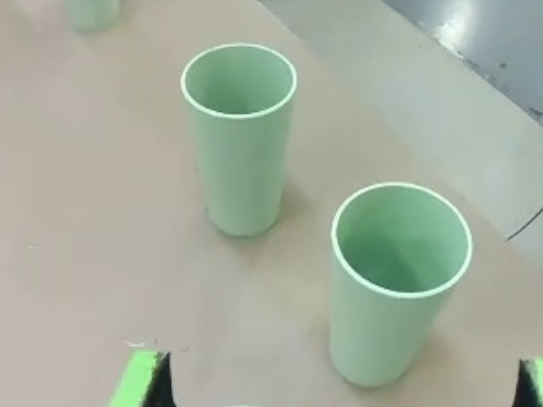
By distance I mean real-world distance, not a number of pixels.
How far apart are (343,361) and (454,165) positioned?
1520mm

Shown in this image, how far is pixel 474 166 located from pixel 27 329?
1.62m

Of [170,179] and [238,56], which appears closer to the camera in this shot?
[238,56]

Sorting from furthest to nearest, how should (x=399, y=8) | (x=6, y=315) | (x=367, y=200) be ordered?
1. (x=399, y=8)
2. (x=6, y=315)
3. (x=367, y=200)

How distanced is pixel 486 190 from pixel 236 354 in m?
1.49

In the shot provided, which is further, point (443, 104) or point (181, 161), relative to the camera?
point (443, 104)

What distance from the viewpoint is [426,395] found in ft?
1.61

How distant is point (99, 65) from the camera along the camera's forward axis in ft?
2.44

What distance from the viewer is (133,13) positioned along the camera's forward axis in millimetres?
810

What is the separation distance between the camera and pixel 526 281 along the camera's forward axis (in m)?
0.56

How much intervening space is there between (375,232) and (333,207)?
168 millimetres

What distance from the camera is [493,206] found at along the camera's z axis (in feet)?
5.89

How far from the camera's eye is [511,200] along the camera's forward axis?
1812mm

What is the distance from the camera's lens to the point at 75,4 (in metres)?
0.76

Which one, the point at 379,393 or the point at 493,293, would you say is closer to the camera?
the point at 379,393

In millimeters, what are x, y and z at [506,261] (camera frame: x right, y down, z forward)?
(220, 56, 575)

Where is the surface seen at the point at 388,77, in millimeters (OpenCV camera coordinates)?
(401, -432, 2151)

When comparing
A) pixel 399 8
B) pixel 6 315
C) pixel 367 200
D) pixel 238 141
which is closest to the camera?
pixel 367 200

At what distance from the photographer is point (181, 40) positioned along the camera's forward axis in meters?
0.78

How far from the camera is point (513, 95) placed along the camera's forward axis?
2111mm

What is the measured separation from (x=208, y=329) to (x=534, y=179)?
1602 mm

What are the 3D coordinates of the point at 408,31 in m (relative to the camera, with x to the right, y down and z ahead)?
(0.515, -0.650, 2.329)

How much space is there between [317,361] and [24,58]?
0.53m
